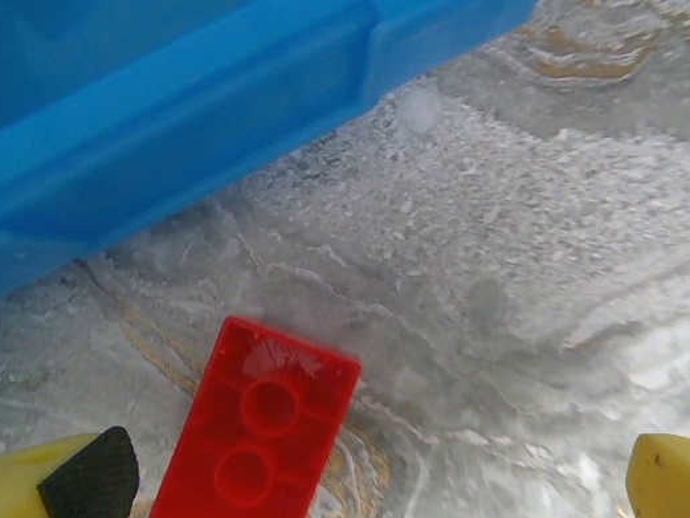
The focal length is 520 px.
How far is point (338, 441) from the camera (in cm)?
13.5
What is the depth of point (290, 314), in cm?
13.7
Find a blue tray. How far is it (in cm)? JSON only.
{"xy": [119, 80], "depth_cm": 8.2}
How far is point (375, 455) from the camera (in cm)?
13.5
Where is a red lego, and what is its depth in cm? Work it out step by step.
Pixel: (273, 398)
Edges: (187, 418), (322, 469)
Size in the image = √((322 - 187)² + (469 - 418)²) = 144 px
Actual size ≈ 3.4 cm
Distance from the camera = focal length · actual size / size in the image = 520 · 3.4 / 144 = 12.3 cm
